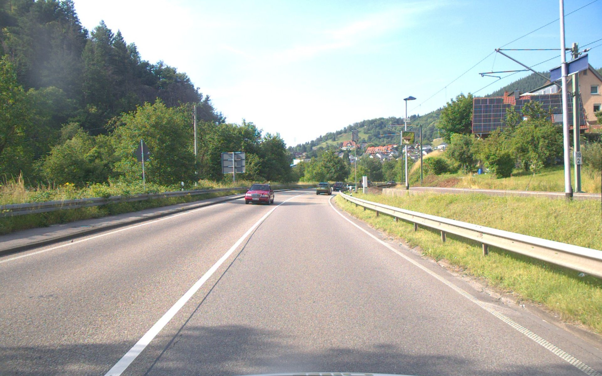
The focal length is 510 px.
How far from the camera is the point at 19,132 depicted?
4497 centimetres

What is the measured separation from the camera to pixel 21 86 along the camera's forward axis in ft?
156

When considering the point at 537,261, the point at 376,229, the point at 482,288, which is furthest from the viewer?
the point at 376,229

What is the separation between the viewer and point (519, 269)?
7.85 m

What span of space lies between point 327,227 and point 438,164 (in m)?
58.1

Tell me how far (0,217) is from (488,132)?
2390 inches

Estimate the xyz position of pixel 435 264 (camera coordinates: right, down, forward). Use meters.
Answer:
(2.46, 1.44, 9.56)

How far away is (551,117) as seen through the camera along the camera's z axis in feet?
205

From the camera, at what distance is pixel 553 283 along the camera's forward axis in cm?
672

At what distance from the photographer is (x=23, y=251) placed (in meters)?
10.2

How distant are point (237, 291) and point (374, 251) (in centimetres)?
503

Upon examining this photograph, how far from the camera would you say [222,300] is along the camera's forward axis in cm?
650

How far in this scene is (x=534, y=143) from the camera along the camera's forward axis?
55.4 metres

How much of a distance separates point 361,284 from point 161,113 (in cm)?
3234

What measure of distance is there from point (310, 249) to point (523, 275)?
17.4ft

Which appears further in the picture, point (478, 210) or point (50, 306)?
point (478, 210)

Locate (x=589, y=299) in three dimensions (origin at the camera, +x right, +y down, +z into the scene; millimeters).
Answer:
(3289, 1262, 5865)

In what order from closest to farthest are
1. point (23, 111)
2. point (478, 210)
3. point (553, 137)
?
1. point (478, 210)
2. point (23, 111)
3. point (553, 137)

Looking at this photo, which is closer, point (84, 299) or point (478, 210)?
point (84, 299)

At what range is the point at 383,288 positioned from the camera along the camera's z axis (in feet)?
24.2

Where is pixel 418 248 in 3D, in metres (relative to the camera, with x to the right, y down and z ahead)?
(2.67, 1.44, 11.99)

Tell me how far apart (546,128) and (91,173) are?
44.7m

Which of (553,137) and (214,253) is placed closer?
(214,253)
